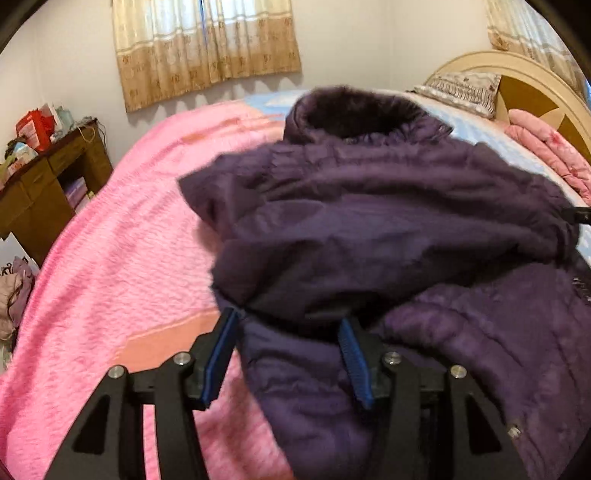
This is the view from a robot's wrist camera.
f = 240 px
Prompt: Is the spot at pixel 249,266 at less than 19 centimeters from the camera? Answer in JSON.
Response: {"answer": true}

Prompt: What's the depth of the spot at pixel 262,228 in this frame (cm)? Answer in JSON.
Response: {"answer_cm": 12.8}

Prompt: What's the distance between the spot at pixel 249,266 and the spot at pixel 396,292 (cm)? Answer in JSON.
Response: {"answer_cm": 7.4}

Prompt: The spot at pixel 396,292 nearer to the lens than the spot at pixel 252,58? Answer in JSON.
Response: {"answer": true}

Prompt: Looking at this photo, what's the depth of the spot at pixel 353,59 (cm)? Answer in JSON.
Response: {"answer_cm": 156.7}

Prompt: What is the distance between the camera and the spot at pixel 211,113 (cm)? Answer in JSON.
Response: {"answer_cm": 69.6}

